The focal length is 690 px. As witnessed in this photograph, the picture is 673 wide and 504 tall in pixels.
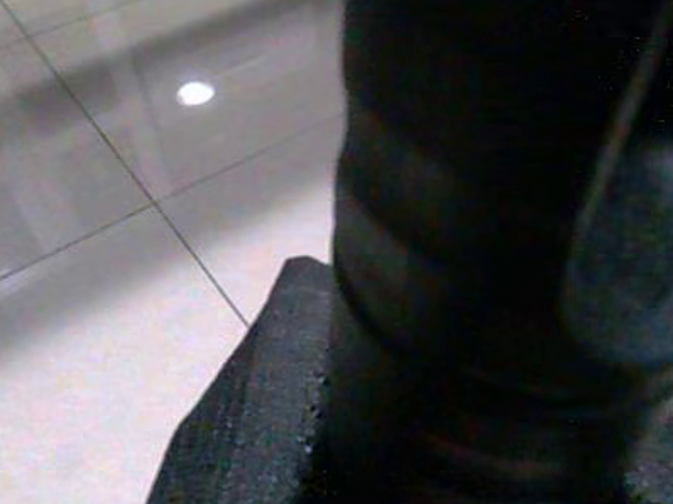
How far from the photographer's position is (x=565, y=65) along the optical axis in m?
0.05

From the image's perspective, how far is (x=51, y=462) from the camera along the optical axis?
787mm

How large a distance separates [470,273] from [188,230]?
0.94m

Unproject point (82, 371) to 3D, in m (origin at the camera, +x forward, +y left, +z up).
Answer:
(0.851, 0.306, -0.144)

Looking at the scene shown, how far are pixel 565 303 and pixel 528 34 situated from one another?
0.02 metres

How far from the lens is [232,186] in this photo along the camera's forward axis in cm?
101.2

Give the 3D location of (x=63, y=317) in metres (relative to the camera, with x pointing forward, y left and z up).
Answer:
(0.898, 0.347, -0.083)

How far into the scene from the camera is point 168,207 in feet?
3.27

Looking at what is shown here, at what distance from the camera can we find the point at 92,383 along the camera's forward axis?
841 millimetres

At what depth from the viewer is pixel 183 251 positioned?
94.7 centimetres

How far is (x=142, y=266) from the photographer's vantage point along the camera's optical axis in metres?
0.94

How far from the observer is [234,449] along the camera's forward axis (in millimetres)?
60

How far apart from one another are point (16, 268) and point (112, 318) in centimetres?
17.0

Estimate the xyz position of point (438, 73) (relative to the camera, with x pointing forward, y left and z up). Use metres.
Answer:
(0.049, -0.007, 0.013)

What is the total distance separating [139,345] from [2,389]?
0.16 m

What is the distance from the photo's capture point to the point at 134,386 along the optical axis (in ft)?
2.74
